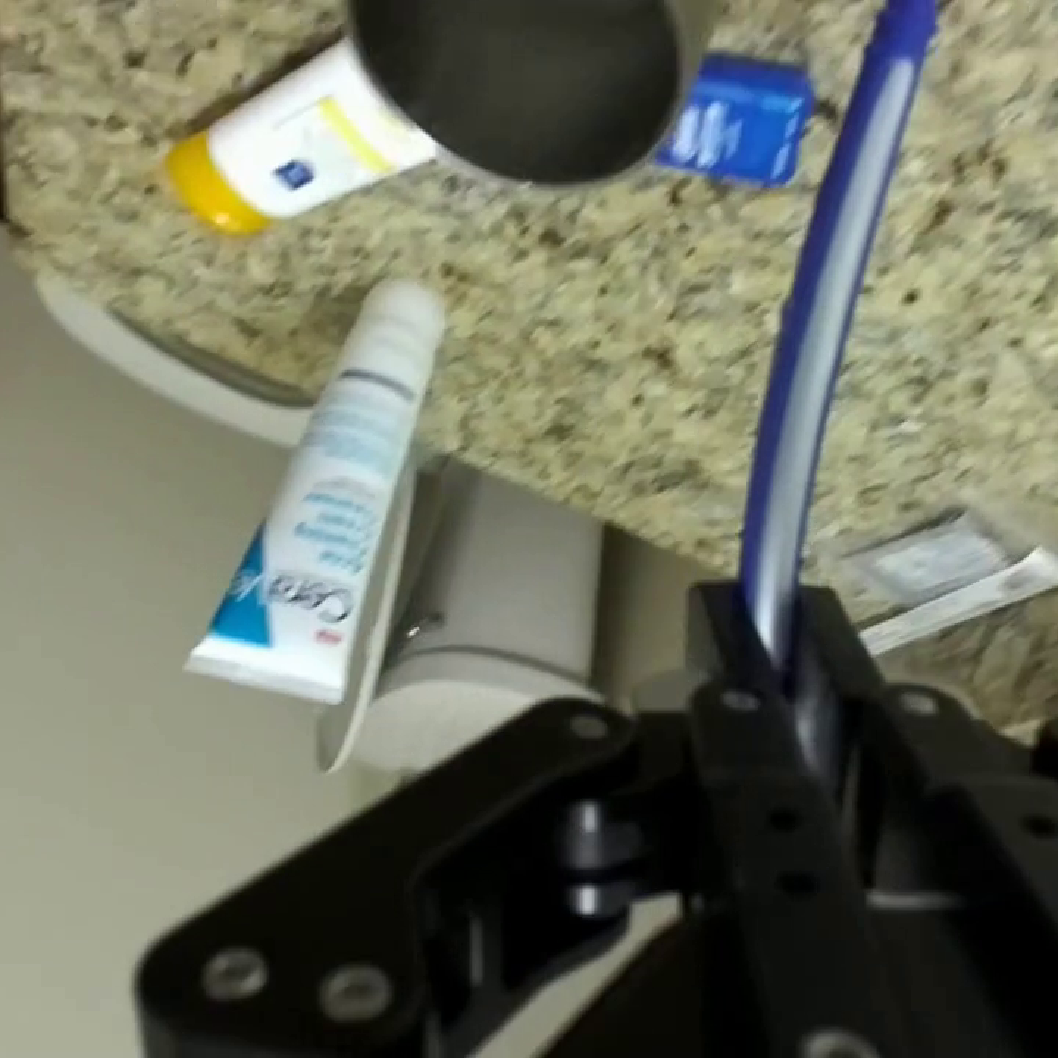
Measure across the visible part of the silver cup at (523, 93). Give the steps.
Actual size ≈ 7.4 cm
Edges: (382, 93), (685, 93)
Size in the image = 685 - 382 = 303 px
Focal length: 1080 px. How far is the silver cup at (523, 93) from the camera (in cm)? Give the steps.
Distance from the camera = focal length * actual size / size in the image = 1080 * 7.4 / 303 = 26.4 cm
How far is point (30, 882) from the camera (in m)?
1.44
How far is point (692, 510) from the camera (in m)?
0.61
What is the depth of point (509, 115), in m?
0.27
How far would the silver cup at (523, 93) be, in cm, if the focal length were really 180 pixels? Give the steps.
Distance from the camera = focal length * actual size / size in the image = 180 * 7.4 / 303 = 4.4 cm
